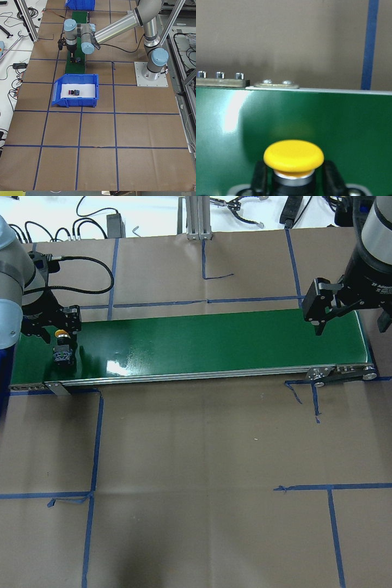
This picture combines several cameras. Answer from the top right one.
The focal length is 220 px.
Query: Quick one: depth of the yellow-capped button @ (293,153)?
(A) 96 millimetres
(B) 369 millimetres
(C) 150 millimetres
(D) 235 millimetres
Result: C
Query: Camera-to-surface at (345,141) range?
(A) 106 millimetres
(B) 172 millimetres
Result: B
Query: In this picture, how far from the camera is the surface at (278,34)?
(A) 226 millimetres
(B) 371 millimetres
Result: A
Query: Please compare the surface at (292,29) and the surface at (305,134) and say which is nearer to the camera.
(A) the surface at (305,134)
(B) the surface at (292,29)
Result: A
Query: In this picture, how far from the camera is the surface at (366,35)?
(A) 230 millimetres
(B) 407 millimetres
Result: A
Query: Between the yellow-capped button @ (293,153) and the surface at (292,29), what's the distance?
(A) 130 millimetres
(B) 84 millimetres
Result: A
